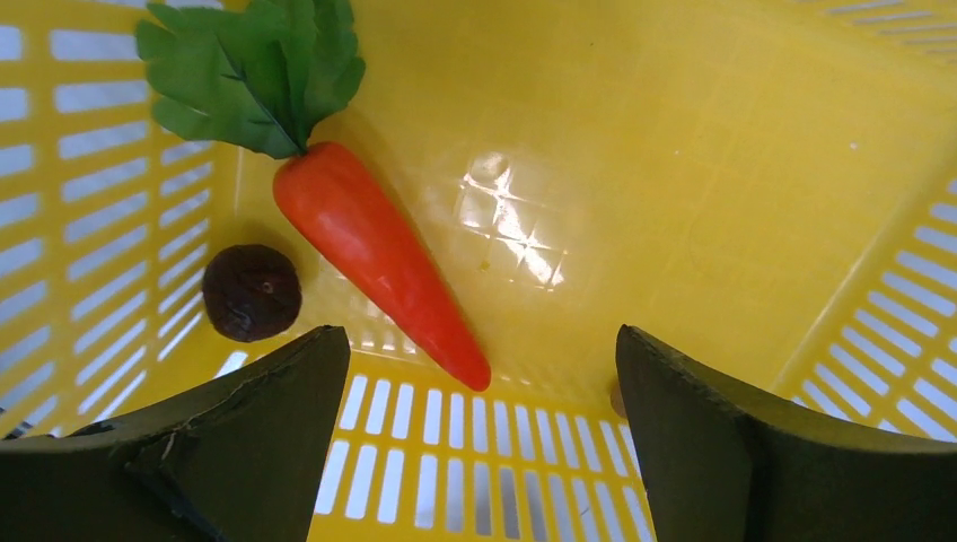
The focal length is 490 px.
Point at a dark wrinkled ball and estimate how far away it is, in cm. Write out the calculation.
Position in the image: (251, 281)
Opposite edges: (240, 245), (263, 338)
Size in pixels = √((263 - 240)² + (338 - 245)²) = 96 px
Actual size ≈ 5.0 cm
Distance from the camera = focal length × actual size / size in pixels = 490 × 5.0 / 96 = 25.5 cm
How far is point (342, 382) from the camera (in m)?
0.145
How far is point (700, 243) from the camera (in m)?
0.295
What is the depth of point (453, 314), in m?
0.286
